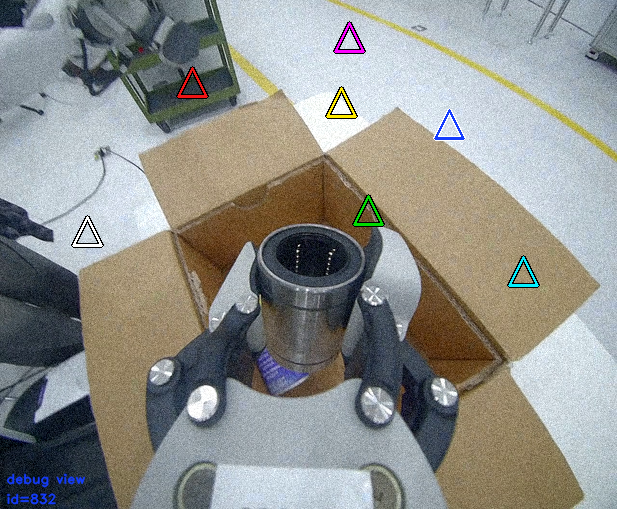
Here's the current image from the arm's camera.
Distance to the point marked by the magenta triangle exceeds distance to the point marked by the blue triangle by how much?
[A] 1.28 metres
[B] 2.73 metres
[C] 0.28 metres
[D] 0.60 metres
[D]
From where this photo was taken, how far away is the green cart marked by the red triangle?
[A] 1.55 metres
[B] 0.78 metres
[A]
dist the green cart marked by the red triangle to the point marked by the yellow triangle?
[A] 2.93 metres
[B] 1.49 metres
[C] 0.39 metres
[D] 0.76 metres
[B]
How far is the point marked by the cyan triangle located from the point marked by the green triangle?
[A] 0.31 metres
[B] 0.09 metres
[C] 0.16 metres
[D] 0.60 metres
[C]
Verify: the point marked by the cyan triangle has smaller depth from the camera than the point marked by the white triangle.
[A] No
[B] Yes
[B]
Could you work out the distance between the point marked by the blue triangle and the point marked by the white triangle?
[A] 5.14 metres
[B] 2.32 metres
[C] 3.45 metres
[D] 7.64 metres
[B]
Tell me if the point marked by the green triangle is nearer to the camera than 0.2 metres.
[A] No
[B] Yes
[A]
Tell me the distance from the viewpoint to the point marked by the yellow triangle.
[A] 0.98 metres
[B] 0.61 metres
[B]
